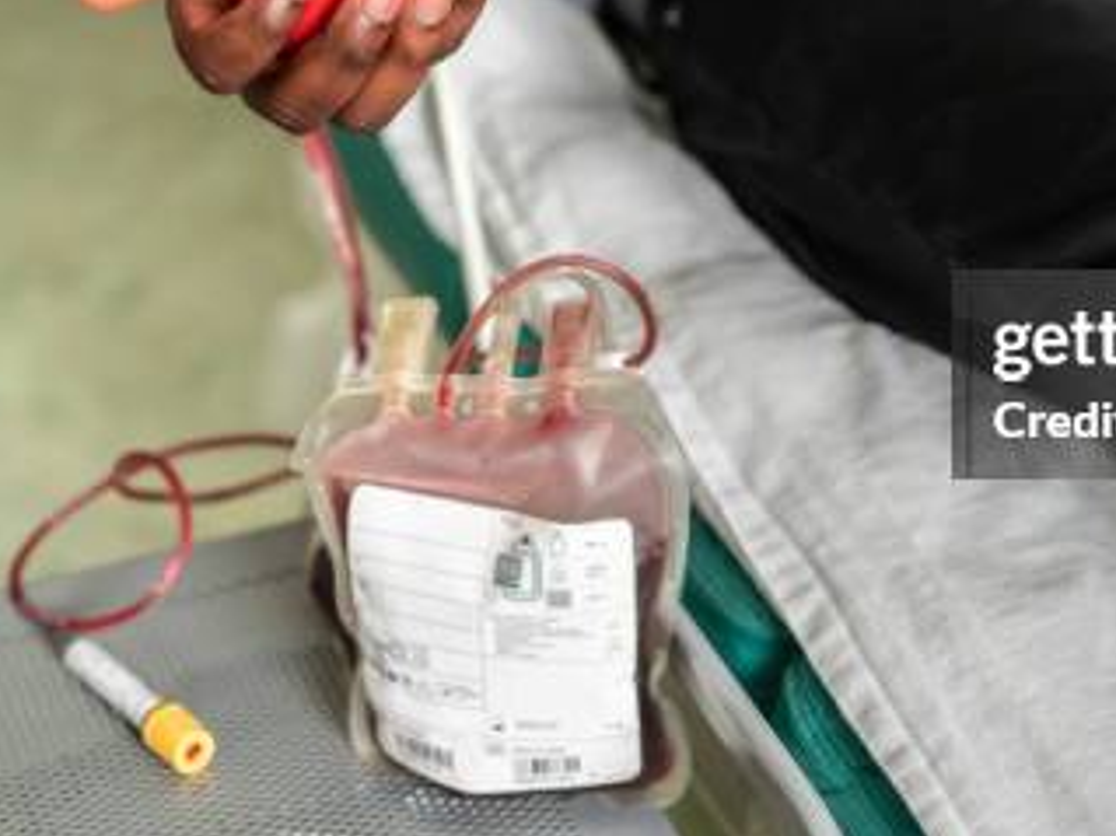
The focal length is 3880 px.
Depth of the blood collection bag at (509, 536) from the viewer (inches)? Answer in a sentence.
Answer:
Measured from the camera, the blood collection bag at (509, 536) is 51.0in away.
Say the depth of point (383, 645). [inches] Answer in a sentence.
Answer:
The distance from the camera to point (383, 645) is 52.1in.
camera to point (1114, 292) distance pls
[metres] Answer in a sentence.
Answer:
The range from the camera to point (1114, 292) is 1.373m.
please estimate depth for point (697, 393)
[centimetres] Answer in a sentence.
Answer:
Measured from the camera, point (697, 393) is 144.2cm away.
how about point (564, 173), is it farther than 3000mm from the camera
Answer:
no
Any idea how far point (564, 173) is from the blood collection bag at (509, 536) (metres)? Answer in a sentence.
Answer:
The vector from point (564, 173) to the blood collection bag at (509, 536) has a length of 0.295m.
